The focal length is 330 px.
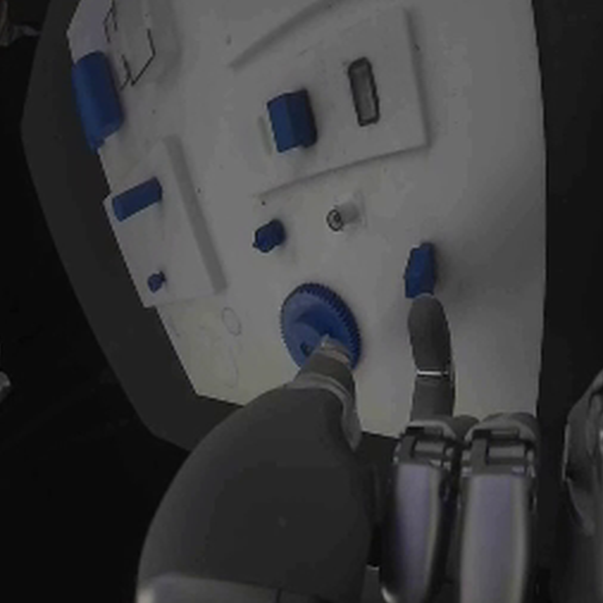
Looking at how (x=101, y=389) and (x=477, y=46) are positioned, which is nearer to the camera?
(x=477, y=46)

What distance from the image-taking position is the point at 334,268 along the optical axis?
0.20 metres

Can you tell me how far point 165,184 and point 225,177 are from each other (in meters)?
0.06

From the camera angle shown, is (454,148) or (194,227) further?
(194,227)

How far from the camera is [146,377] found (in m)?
0.52

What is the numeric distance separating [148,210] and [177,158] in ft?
0.20

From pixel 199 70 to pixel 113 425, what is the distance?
1491 mm

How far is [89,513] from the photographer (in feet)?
3.90

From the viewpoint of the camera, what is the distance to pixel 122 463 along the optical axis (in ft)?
4.46

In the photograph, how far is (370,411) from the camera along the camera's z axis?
23.2 centimetres

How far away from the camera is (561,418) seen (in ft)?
0.46

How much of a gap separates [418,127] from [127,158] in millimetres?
275

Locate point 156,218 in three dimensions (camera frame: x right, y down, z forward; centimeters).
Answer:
(-12.7, -6.1, 27.6)

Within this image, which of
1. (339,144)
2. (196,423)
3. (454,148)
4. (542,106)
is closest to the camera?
(542,106)

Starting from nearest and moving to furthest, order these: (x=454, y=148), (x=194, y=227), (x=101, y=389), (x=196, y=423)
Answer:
1. (x=454, y=148)
2. (x=194, y=227)
3. (x=196, y=423)
4. (x=101, y=389)

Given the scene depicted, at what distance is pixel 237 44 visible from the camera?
17.1 centimetres

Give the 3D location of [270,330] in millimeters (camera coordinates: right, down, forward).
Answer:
(-25, 18, 266)

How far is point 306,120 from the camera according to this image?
0.522ft

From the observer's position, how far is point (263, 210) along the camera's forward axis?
0.22m

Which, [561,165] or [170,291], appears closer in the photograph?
[561,165]

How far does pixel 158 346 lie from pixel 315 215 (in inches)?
12.85

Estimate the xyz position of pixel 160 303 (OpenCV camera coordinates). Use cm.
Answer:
(-16.2, -0.3, 36.6)

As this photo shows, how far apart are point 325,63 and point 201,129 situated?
111mm
